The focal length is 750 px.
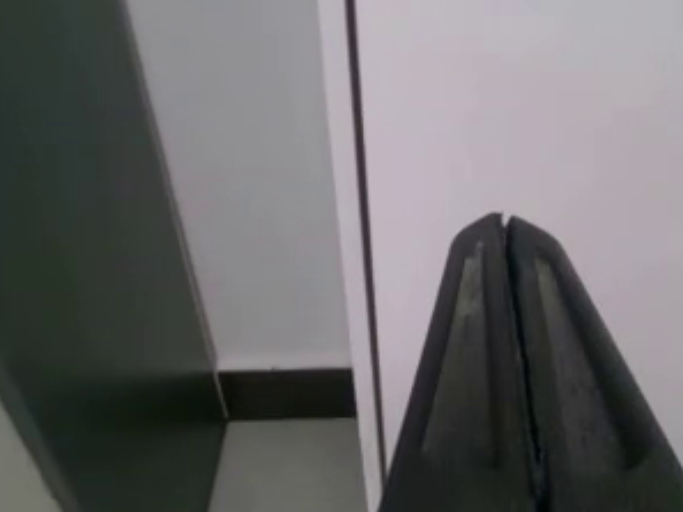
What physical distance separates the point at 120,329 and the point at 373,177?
0.243 m

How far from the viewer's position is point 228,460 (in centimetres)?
66.1

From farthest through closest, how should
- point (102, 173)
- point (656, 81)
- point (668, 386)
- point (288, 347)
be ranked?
point (288, 347)
point (102, 173)
point (668, 386)
point (656, 81)

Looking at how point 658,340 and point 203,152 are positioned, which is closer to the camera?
point 658,340

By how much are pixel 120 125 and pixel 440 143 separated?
26.6 cm

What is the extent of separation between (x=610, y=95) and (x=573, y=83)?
0.014 metres

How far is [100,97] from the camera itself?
445 mm

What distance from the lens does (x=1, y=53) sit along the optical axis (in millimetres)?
350

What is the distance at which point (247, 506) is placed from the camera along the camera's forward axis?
0.623 meters

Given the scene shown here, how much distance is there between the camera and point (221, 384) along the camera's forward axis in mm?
669

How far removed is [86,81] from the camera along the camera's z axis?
42.9 cm

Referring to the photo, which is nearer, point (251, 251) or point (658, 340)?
point (658, 340)

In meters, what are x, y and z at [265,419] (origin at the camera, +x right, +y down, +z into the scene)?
(-0.067, 0.148, 0.687)

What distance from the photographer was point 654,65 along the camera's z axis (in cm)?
24.1

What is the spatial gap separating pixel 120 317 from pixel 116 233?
51 mm

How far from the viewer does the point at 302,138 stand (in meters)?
0.522

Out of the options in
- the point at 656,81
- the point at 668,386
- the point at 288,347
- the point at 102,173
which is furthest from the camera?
the point at 288,347

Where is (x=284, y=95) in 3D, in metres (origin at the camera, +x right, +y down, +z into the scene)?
(-0.036, -0.105, 0.504)

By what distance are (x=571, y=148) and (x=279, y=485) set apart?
1.502ft

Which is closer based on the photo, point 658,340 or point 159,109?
point 658,340

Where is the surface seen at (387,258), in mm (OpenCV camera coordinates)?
(19, 1, 307)

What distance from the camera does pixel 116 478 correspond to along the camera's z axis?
0.456m

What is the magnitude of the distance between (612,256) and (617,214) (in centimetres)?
2.0
